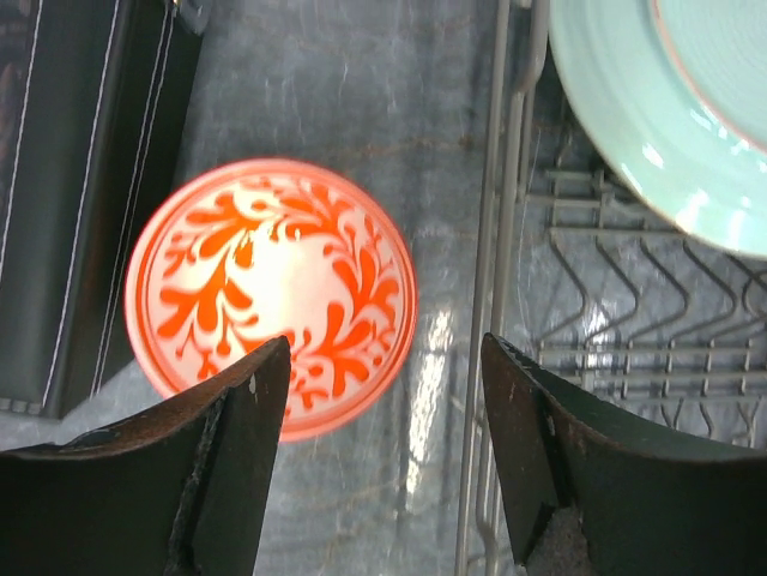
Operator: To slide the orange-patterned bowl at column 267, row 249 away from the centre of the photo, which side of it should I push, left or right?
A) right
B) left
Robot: A
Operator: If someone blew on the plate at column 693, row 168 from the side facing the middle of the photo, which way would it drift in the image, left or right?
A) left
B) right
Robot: B
